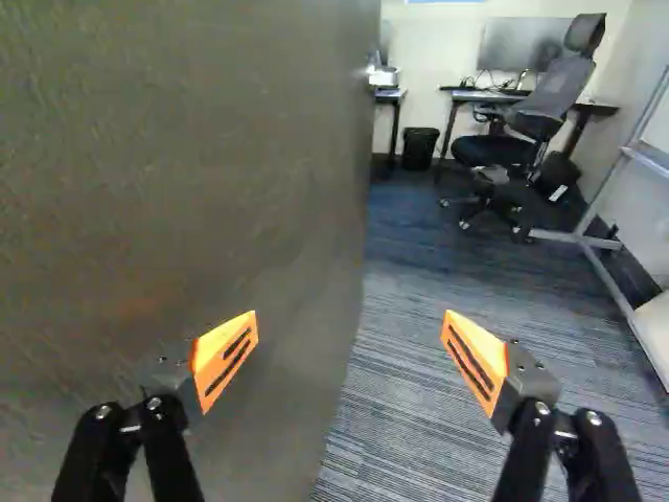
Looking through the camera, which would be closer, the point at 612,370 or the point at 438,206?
the point at 612,370

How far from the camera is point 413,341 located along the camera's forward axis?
1140 millimetres

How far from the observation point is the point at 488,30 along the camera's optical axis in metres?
2.008

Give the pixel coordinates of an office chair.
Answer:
(511,140)

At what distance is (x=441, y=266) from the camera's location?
5.037ft

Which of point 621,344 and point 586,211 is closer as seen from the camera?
point 621,344

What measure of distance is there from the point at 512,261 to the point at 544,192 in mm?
1222

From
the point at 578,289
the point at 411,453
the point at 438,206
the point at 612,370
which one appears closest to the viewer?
the point at 411,453

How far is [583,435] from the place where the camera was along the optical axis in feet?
0.305

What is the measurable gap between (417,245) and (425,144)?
1.483m

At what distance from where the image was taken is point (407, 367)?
3.430ft

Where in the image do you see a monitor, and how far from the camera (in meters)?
[517, 43], 1.994 meters

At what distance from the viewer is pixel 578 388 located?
97.1 centimetres

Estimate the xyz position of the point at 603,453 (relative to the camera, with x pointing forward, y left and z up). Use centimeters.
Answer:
(8.3, -9.3, -6.9)

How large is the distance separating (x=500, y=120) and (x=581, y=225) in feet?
2.971

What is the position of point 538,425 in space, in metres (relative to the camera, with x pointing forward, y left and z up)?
(0.095, -0.077, -0.065)

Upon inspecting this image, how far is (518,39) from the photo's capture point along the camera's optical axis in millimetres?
1978

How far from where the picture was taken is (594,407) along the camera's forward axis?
0.914 m

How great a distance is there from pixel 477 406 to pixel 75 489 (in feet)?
3.756

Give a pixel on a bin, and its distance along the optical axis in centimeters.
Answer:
(420, 146), 262.7 centimeters

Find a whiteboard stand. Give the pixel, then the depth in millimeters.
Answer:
(603,271), 1331 millimeters
